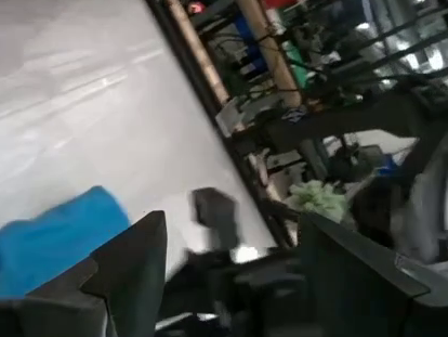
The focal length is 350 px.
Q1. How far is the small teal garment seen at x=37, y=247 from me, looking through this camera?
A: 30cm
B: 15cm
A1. A

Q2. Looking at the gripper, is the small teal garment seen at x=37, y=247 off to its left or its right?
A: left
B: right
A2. A

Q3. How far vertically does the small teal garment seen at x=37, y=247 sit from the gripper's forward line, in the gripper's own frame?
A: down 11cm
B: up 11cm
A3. A

